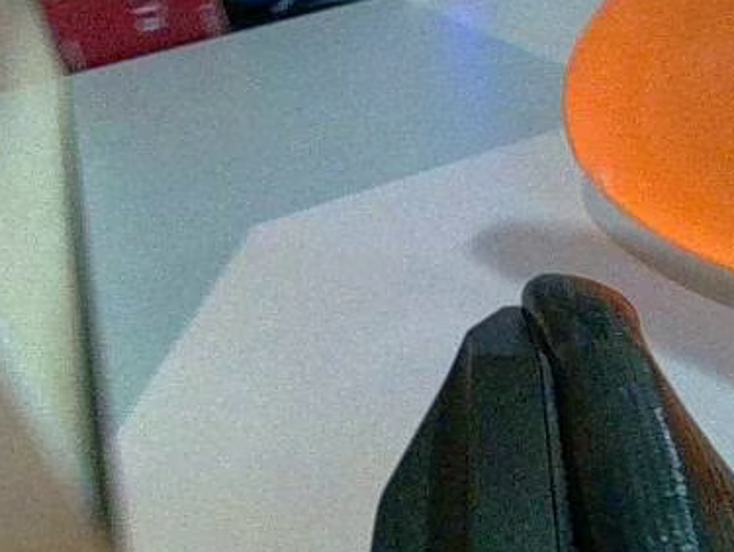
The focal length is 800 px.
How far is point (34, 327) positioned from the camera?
0.927ft

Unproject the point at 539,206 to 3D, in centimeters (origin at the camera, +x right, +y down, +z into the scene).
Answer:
(8.3, -3.4, 37.6)

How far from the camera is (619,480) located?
61 millimetres

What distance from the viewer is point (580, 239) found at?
1.124 feet

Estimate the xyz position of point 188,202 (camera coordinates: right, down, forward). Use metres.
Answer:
(-0.099, -0.042, 0.465)

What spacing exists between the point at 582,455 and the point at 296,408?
229 mm

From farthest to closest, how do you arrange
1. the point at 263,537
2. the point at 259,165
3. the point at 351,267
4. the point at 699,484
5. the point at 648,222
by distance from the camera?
1. the point at 259,165
2. the point at 351,267
3. the point at 648,222
4. the point at 263,537
5. the point at 699,484

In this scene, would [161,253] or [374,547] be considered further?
[161,253]

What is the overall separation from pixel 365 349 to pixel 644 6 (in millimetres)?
191

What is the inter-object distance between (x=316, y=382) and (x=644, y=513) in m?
0.243

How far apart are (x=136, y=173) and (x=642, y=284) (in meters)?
0.340

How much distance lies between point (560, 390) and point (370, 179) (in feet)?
1.232

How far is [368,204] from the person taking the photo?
41.4cm

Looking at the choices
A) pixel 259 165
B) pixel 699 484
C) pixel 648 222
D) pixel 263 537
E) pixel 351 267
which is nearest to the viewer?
pixel 699 484

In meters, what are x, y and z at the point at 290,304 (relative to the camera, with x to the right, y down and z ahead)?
(-0.032, 0.011, 0.348)

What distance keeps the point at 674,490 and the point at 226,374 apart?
26.6 centimetres

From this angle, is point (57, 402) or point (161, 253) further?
point (161, 253)

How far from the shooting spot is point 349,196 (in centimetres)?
42.6

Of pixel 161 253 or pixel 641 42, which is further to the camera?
pixel 161 253

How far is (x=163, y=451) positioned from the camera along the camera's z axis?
0.925ft

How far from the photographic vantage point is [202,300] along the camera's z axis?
0.365 metres

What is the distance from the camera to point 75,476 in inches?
10.55

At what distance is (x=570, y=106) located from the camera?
0.333 m
